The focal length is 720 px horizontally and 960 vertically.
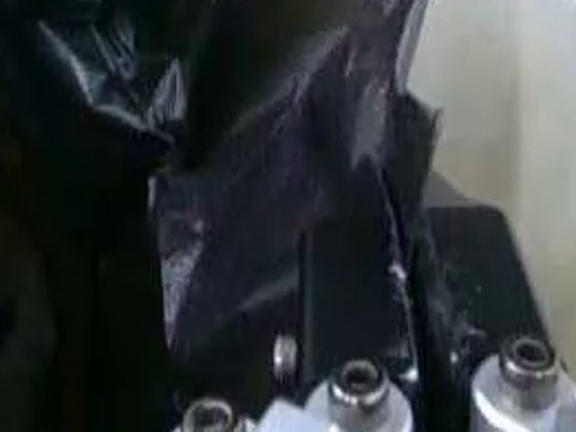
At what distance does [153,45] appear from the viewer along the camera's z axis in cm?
15.1

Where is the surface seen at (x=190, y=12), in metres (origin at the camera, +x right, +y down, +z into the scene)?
(-0.019, -0.031, 0.144)

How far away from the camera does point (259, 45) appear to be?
0.449 feet

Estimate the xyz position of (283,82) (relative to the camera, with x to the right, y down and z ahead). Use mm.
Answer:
(-1, -19, 134)

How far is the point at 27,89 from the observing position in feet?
0.53

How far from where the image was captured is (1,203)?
180 mm

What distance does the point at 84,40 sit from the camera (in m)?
0.15

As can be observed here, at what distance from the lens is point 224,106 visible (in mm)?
141

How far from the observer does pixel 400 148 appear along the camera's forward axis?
0.410 ft

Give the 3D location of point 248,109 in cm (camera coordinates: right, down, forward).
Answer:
(-0.7, -1.6, 13.8)

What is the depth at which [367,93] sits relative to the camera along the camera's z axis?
0.13 metres

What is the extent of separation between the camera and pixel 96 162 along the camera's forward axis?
161 mm
